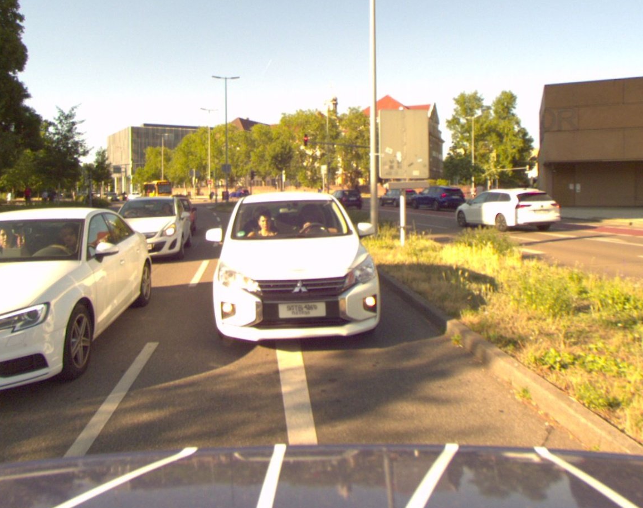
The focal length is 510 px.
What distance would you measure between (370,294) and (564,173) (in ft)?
111

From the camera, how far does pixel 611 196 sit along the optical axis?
33718 mm

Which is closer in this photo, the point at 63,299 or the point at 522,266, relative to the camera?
the point at 63,299

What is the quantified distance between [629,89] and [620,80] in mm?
665

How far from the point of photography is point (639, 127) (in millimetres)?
29614

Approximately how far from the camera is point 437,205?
32293 mm

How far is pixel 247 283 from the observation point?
4.71m

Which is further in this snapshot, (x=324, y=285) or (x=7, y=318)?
(x=324, y=285)

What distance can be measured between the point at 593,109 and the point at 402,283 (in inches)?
1101

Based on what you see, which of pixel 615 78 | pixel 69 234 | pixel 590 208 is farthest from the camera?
pixel 590 208

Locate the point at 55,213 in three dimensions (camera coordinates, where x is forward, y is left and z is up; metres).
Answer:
(26.92, 14.79, 2.27)

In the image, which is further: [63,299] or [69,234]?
[69,234]

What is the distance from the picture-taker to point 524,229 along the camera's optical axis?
17348 mm

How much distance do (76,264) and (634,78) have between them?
33.2m

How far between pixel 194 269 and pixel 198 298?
3015mm

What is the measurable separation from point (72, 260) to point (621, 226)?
20.5 m

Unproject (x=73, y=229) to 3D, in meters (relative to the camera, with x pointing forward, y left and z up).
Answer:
(5.22, 2.67, 0.26)

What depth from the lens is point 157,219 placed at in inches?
533

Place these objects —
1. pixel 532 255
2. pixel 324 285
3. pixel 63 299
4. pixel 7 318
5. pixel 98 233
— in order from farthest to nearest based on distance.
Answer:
pixel 532 255 > pixel 98 233 > pixel 324 285 > pixel 63 299 > pixel 7 318

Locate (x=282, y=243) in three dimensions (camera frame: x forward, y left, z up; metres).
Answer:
(7.44, 0.61, 0.17)

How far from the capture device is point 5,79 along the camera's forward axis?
2731 centimetres

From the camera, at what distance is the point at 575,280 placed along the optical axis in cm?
840

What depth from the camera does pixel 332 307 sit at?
4.52m
